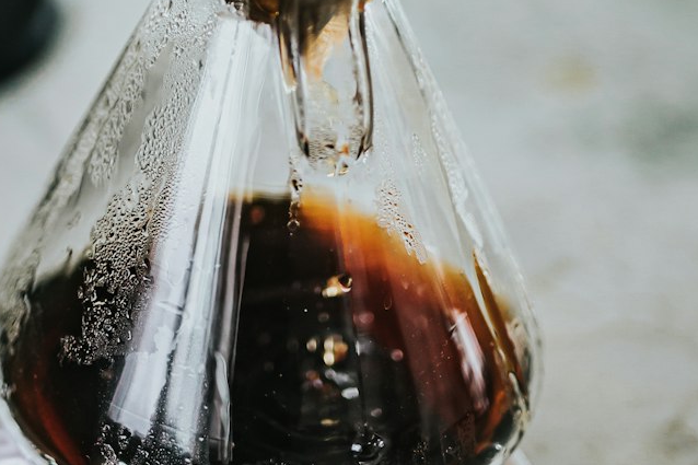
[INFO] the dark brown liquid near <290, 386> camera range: 61 centimetres.
